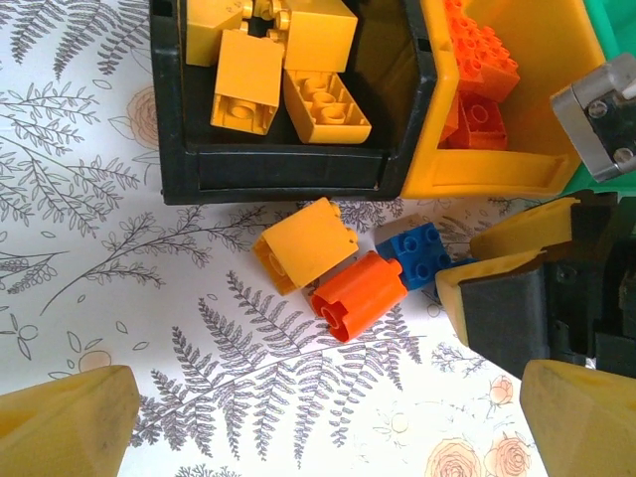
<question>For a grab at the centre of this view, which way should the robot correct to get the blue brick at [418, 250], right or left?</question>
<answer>right</answer>
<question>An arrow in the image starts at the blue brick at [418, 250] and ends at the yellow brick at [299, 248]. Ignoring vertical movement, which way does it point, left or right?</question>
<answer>left</answer>
